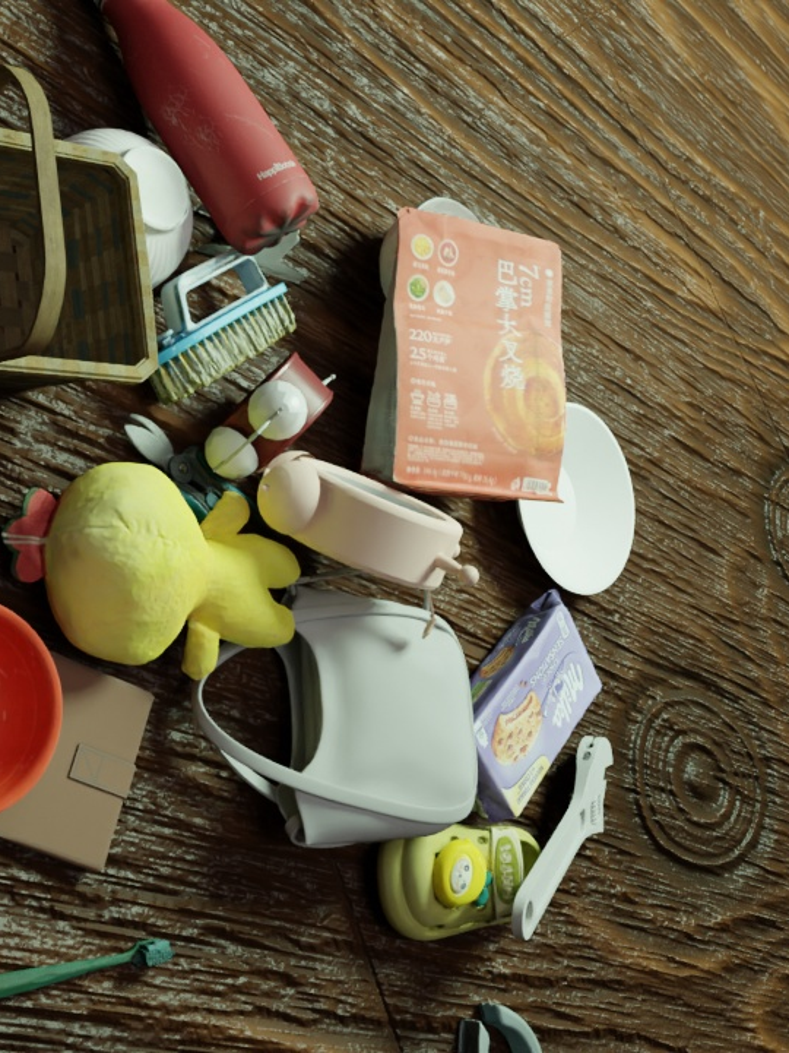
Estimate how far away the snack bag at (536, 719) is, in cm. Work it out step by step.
Edge pixels: (552, 589), (492, 820)
Actual size across the view ≈ 20.0 cm
Size in pixels = √((552 - 492)² + (820 - 589)²) = 239 px
Focal length ≈ 1340 px
Distance = focal length · actual size / size in pixels = 1340 · 20.0 / 239 = 112.1 cm
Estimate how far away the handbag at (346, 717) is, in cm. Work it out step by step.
Edge pixels: (193, 713), (472, 713)
Actual size across the view ≈ 20.3 cm
Size in pixels = 472 - 193 = 279 px
Distance = focal length · actual size / size in pixels = 1340 · 20.3 / 279 = 97.5 cm
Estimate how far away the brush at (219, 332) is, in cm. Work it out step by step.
Edge pixels: (151, 375), (287, 290)
Actual size across the view ≈ 11.4 cm
Size in pixels = √((287 - 151)² + (375 - 290)²) = 160 px
Distance = focal length · actual size / size in pixels = 1340 · 11.4 / 160 = 95.5 cm
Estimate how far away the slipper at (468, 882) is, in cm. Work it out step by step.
Edge pixels: (378, 891), (540, 851)
Actual size across the view ≈ 13.0 cm
Size in pixels = √((540 - 378)² + (891 - 851)²) = 167 px
Distance = focal length · actual size / size in pixels = 1340 · 13.0 / 167 = 104.3 cm
